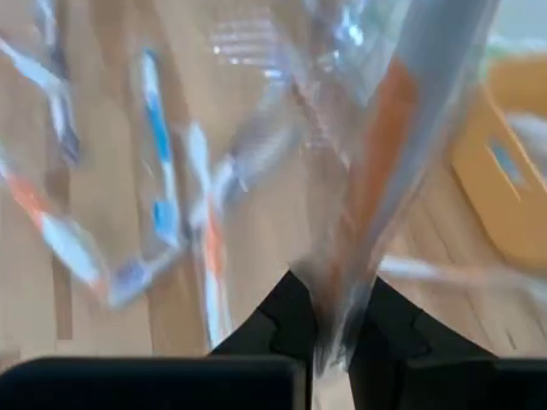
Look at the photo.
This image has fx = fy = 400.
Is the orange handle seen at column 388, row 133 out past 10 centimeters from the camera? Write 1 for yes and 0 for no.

0

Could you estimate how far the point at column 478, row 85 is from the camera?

approx. 26.5 centimeters

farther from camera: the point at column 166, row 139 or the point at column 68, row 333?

the point at column 166, row 139

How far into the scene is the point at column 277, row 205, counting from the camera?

approx. 29.0 centimeters

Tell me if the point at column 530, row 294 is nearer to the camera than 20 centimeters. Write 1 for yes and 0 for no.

0

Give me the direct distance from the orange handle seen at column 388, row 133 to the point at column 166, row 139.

approx. 26.4 centimeters

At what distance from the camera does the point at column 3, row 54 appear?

approx. 33.1 centimeters

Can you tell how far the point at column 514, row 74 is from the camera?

approx. 27.5 centimeters

